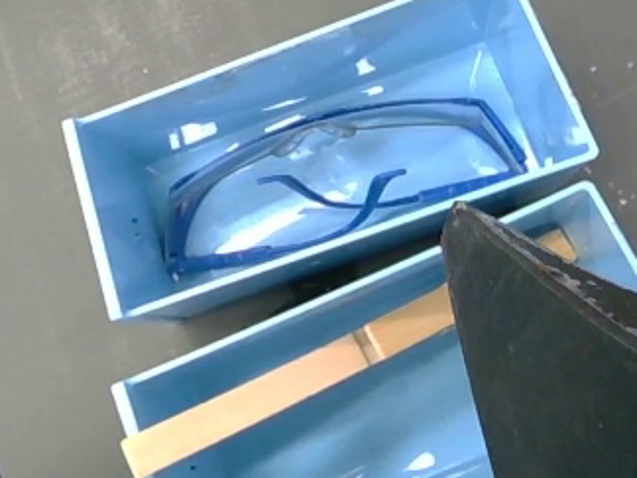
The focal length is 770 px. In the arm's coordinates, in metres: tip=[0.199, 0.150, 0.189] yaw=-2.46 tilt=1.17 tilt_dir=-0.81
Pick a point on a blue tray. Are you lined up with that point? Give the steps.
Blue tray: pixel (376, 463)
Where the gripper would land if it went straight down: (299, 299)
Error right in the picture ≈ 0.028 m
Error up in the picture ≈ -0.062 m
Picture right, in the arm's axes = (cos(yaw), sin(yaw)) = (cos(-2.46), sin(-2.46)) = (-0.777, -0.630)
Picture up, in the arm's axes = (-sin(yaw), cos(yaw)) = (0.630, -0.777)
Move = error right · picture right + error up · picture up = 0.028 · (-0.777, -0.630) + (-0.062) · (0.630, -0.777) = (-0.061, 0.031) m
Goal = tip + move = (0.199, 0.150) + (-0.061, 0.031) = (0.138, 0.181) m
Length of the move = √((-0.061)² + 0.031²) = 0.068 m
Lined up (within 0.02 m)? 0.068 ≥ 0.02, so no
